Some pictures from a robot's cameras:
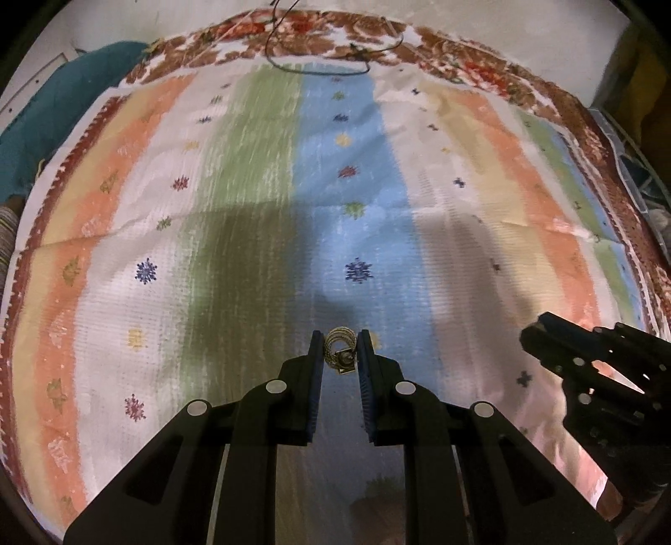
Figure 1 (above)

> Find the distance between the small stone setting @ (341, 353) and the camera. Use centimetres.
11.9 cm.
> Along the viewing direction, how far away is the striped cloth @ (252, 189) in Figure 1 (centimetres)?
23.5 cm.
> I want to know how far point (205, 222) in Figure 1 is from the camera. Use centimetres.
21.3 cm.
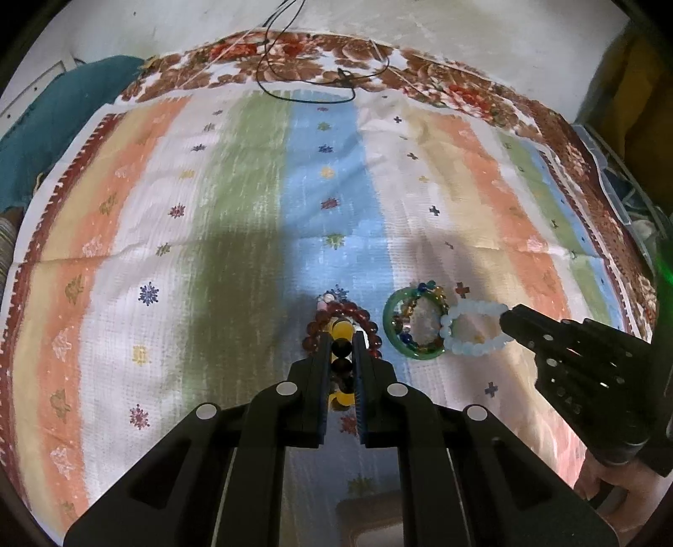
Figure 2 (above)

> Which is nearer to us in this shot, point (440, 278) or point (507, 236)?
Point (440, 278).
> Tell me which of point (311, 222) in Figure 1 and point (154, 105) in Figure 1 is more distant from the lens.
Point (154, 105) in Figure 1.
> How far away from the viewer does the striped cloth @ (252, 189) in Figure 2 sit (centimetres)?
28.5 cm.
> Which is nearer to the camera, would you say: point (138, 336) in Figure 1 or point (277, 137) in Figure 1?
Point (138, 336) in Figure 1.
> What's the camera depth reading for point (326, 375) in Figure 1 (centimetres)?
17.6 cm.
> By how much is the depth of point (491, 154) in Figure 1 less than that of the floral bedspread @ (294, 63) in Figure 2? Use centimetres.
16.8 cm.
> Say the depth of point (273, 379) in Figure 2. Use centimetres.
19.7 cm.
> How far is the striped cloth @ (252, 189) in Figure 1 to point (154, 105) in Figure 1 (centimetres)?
33.7 cm.
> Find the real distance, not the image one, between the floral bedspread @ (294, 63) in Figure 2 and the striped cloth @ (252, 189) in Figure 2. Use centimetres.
48.3 cm.
